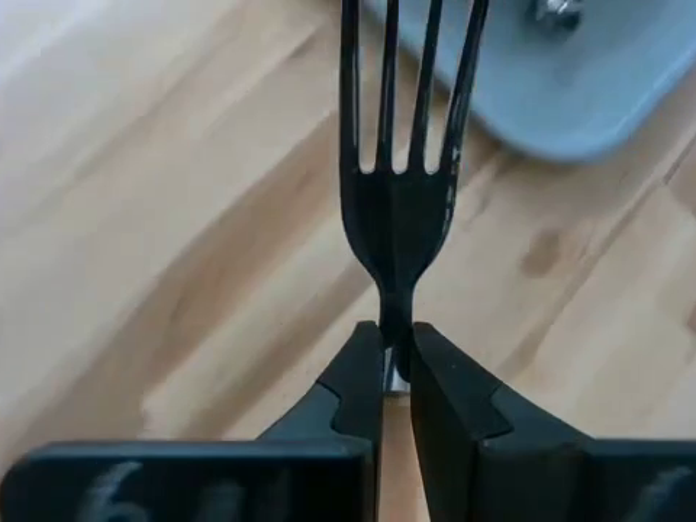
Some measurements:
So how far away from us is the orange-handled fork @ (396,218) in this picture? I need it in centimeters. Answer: 11 centimeters
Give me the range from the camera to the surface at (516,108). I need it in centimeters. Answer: 31 centimeters
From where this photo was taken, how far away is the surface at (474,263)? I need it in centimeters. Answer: 29 centimeters
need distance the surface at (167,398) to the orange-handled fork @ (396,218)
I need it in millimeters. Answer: 197 millimeters
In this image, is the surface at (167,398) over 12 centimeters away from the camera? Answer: yes
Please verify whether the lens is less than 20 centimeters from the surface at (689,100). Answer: no
